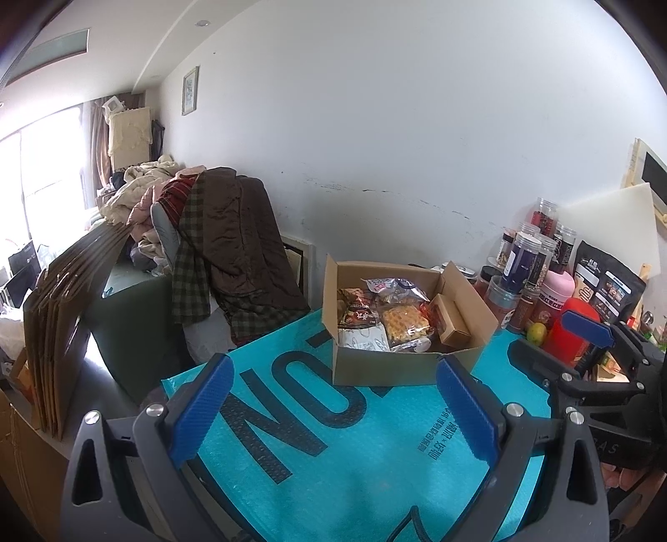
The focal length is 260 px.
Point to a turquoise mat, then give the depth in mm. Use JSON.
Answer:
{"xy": [375, 479], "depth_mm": 240}

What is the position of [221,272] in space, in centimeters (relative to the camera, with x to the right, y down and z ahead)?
(-36.7, -3.3, 79.5)

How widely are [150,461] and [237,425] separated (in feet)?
0.94

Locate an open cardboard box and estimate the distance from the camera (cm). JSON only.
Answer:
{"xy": [400, 367], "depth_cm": 34.0}

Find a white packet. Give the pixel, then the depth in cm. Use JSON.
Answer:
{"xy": [367, 340], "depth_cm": 39.6}

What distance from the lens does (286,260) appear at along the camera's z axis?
1.02 meters

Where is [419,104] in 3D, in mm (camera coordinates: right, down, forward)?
(251, -512, 575)

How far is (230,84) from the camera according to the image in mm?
1031

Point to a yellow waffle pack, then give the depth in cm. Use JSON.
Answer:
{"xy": [406, 322], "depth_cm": 42.9}

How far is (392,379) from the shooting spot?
35.8 cm

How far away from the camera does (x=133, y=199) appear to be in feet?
4.13

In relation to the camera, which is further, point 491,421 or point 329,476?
point 329,476

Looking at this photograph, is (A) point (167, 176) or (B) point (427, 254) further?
(A) point (167, 176)

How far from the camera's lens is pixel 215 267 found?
30.33 inches

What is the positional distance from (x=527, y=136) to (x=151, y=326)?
54.61 inches

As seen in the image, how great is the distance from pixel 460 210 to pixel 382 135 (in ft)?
1.09

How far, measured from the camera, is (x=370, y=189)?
31.34 inches

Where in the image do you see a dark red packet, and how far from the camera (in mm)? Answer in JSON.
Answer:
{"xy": [359, 314], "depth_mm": 440}

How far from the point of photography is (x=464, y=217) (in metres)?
0.63

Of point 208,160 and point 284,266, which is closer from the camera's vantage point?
point 284,266

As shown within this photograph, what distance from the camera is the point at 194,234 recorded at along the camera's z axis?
69.4 centimetres

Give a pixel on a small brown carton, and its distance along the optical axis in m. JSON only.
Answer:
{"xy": [452, 322], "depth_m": 0.386}

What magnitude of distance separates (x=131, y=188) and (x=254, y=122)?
3.452ft
